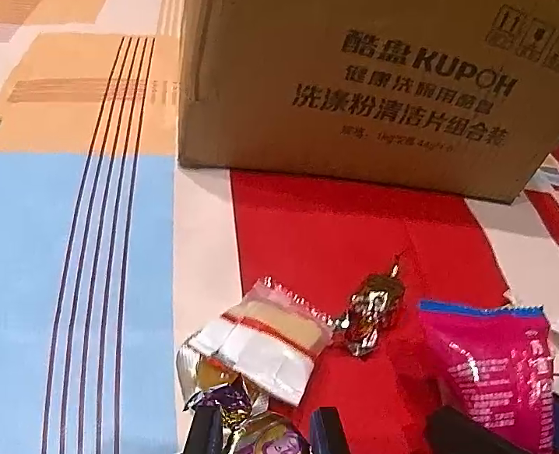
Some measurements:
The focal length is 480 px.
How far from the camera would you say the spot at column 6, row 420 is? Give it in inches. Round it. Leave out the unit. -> 6
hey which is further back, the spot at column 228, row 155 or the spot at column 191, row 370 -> spot at column 228, row 155
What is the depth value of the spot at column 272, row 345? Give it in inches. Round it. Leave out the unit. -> 7
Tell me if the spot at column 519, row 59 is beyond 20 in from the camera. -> no
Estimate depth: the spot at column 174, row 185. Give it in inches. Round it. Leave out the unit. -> 10
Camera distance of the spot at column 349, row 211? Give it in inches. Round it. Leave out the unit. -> 10
